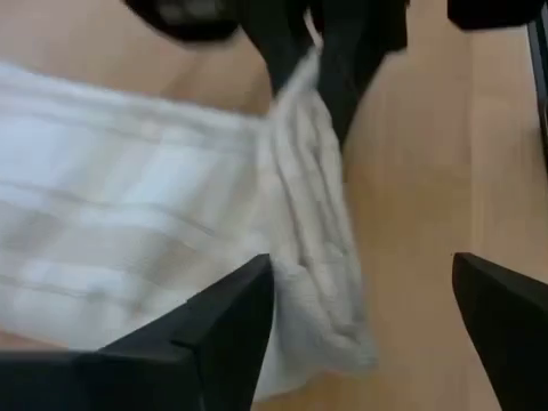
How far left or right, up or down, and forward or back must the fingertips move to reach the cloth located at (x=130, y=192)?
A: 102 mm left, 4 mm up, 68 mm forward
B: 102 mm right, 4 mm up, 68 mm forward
A: 102 mm left, 4 mm up, 68 mm forward
